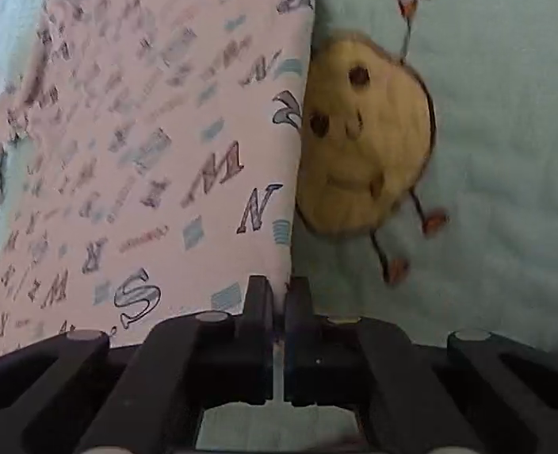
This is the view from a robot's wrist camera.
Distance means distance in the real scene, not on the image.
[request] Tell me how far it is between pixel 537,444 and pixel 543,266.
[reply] 0.118 meters or so.
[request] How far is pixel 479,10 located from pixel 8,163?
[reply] Close to 0.568 meters.
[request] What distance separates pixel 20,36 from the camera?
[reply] Looks like 0.741 meters.
